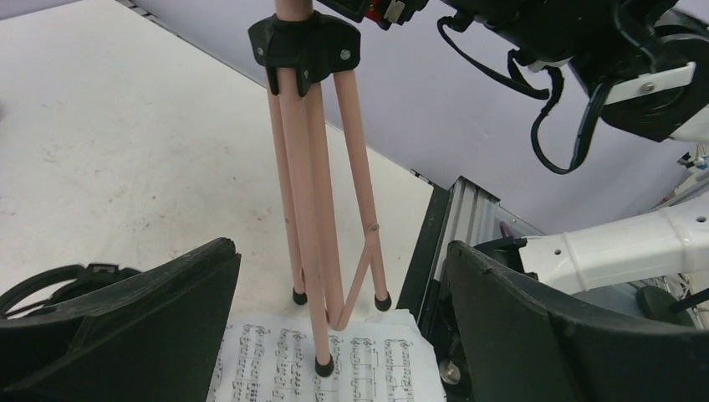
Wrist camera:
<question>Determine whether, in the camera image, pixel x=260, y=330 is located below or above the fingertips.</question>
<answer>Pixel x=260, y=330 appears below the fingertips in the camera image.</answer>
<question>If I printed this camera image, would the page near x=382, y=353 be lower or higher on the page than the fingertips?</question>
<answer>In the camera image, the page near x=382, y=353 appears lower than the fingertips.</answer>
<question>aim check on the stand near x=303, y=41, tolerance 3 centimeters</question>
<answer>no</answer>
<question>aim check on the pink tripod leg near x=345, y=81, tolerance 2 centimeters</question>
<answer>yes</answer>
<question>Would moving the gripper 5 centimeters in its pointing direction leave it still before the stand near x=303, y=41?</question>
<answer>yes</answer>
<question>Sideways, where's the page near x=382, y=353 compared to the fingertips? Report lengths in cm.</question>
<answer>Probably 4.0 centimeters to the right.</answer>
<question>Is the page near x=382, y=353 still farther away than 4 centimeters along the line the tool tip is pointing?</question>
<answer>yes</answer>
